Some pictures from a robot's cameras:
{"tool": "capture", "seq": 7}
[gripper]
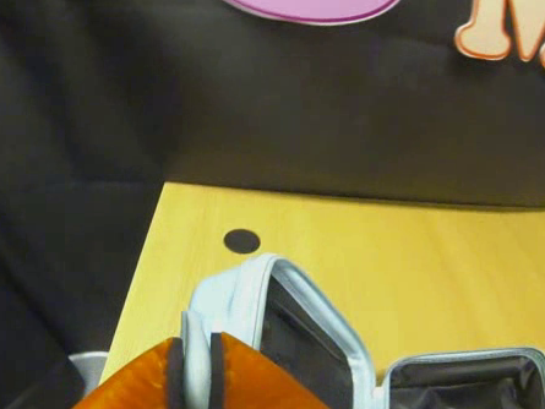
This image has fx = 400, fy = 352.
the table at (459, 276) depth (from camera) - 575mm
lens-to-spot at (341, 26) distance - 463mm
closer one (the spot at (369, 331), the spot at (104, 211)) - the spot at (369, 331)
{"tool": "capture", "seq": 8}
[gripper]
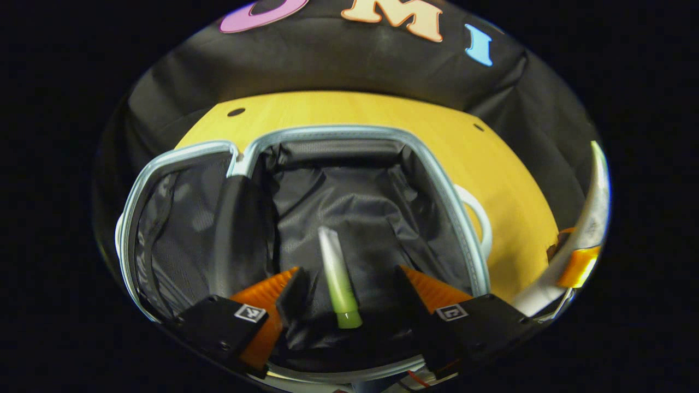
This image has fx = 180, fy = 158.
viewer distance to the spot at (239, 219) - 132mm
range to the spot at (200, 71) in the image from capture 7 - 501mm
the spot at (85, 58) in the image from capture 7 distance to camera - 460mm
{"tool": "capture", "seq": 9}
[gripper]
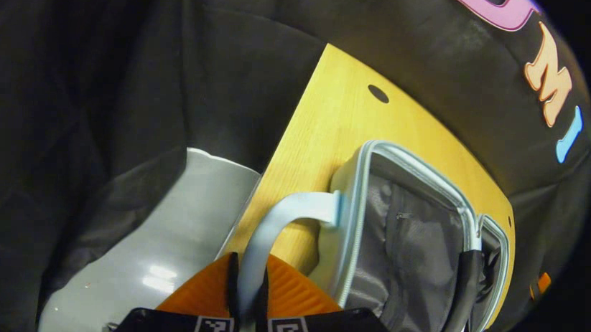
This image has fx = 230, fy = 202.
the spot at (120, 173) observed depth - 543mm
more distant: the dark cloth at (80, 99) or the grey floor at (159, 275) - the grey floor
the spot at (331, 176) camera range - 258mm
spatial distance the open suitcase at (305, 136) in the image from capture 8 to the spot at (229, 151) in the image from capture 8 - 107mm
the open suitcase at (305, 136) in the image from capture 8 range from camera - 203mm
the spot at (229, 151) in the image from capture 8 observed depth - 184mm
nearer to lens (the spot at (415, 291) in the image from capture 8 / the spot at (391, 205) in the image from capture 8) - the spot at (415, 291) in the image from capture 8
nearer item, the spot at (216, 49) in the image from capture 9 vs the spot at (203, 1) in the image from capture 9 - the spot at (203, 1) in the image from capture 9
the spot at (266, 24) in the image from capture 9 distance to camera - 445mm
